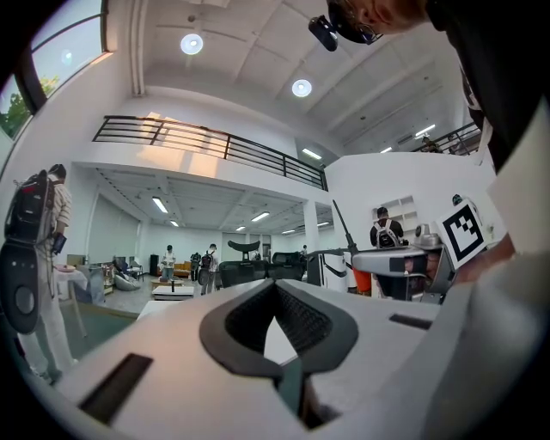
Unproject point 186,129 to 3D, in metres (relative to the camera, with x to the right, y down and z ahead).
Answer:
(-1.833, -1.867, 2.101)

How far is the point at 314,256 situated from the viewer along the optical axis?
7.297 ft

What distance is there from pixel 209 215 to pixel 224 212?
71.8cm

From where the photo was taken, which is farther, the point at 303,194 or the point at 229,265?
the point at 303,194

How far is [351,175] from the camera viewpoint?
310.7 centimetres

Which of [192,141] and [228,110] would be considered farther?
[228,110]

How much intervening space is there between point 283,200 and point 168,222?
5.006 meters

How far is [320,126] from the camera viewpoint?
4465 millimetres

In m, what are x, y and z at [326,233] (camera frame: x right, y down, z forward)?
(2.315, 0.689, 5.509)

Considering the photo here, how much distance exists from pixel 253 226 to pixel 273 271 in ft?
13.817

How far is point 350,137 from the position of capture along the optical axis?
4774 mm

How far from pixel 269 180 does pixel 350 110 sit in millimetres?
4264

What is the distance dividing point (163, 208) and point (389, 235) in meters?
5.636

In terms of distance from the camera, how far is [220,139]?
2.395 meters

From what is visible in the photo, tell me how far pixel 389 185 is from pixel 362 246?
1543 mm

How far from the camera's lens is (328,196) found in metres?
3.597

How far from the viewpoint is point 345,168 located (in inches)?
130.08

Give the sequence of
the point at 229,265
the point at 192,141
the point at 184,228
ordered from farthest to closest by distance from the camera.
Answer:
the point at 184,228
the point at 192,141
the point at 229,265

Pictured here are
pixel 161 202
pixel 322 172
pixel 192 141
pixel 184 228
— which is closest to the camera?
pixel 192 141

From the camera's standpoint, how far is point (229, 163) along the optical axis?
7.349 ft

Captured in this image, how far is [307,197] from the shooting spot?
10.222 ft

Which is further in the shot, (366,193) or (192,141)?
(366,193)

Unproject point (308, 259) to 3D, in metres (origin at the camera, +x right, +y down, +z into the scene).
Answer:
(0.638, 0.758, 2.270)
